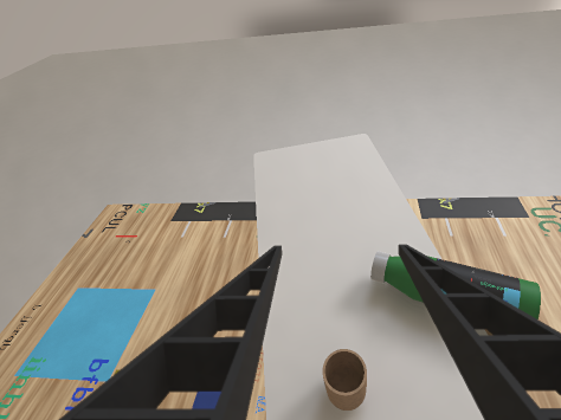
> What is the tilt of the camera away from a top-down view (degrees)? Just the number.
49
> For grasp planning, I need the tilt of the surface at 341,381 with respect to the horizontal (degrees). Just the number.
0
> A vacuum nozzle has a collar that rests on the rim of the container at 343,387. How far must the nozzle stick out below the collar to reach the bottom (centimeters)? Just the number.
2.8
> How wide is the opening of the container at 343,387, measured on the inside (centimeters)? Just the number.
3.0
